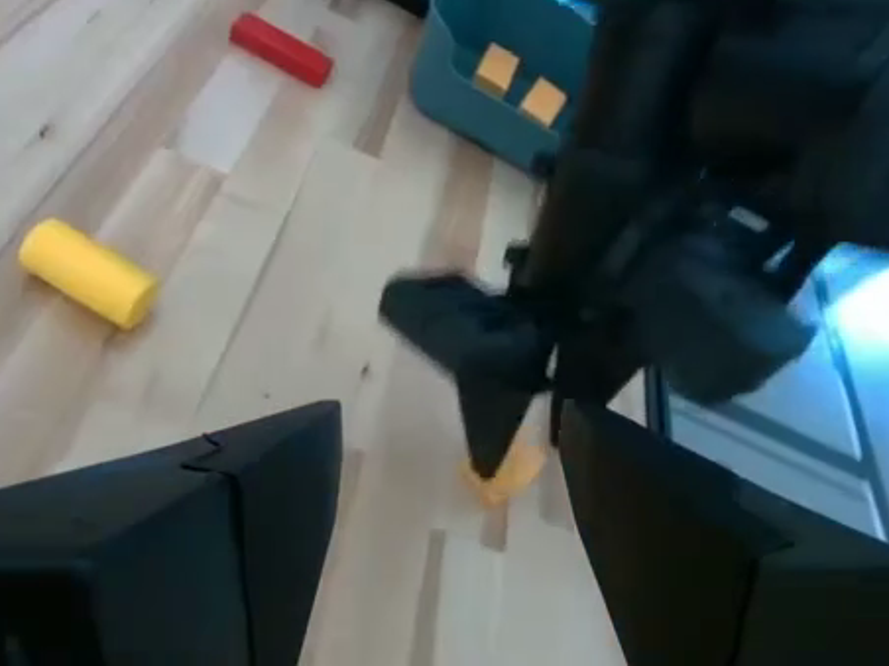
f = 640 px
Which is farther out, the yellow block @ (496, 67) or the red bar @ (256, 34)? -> The yellow block
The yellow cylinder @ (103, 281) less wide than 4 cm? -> Yep
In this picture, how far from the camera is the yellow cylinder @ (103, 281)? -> 31.0 cm
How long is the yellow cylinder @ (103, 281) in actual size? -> 6.5 cm
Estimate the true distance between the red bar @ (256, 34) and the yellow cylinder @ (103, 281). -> 26.4 cm
